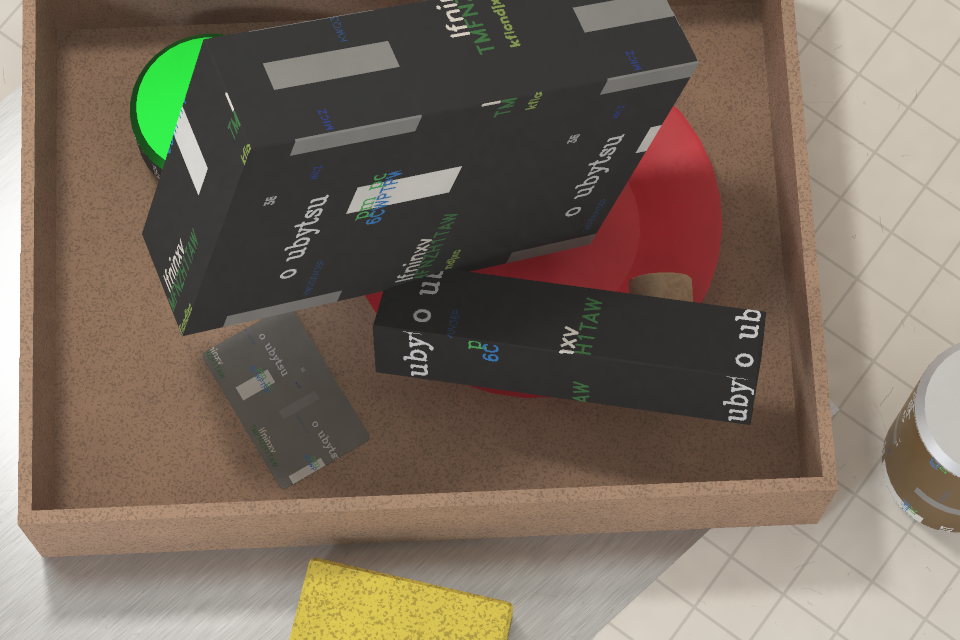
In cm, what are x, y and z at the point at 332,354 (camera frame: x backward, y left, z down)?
(-133.2, 7.8, 1.8)

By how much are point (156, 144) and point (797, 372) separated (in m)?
0.355

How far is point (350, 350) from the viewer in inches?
52.46

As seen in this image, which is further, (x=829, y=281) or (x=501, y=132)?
(x=829, y=281)

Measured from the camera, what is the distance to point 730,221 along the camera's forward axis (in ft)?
4.447

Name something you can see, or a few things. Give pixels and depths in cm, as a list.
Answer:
- box (403, 147): 113.9 cm

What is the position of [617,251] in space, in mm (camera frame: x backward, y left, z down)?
(-1346, -73, -36)

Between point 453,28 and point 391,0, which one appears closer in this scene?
point 453,28

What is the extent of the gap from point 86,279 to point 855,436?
0.414 metres

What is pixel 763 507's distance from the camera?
4.159 feet

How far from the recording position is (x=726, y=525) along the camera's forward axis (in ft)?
4.276

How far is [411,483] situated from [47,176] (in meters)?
0.250

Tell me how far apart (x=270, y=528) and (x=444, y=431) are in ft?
0.371

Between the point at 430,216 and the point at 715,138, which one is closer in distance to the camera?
the point at 430,216

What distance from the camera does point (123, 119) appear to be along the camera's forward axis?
137.1 cm

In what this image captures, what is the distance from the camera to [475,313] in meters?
1.254

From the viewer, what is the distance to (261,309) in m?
1.230

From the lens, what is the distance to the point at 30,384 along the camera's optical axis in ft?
4.105
